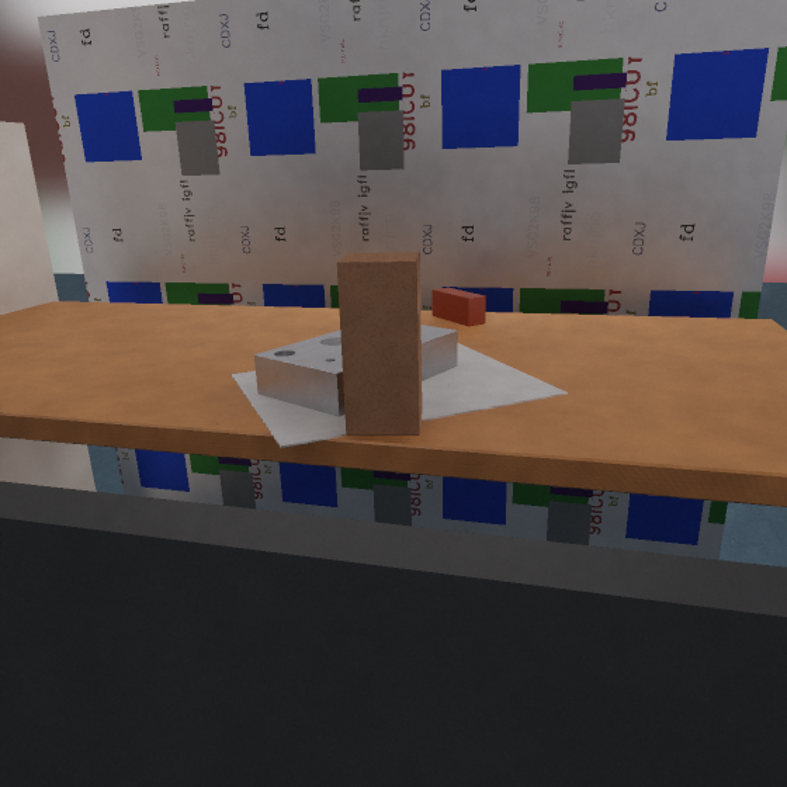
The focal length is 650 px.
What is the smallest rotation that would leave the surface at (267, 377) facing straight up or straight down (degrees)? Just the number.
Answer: 90
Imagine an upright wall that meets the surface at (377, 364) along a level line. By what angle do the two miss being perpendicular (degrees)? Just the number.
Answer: 90
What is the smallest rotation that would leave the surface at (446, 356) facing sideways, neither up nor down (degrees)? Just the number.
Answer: 0
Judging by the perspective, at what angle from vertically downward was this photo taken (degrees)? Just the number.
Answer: 71
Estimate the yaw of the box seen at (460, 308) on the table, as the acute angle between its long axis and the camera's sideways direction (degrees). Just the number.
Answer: 59
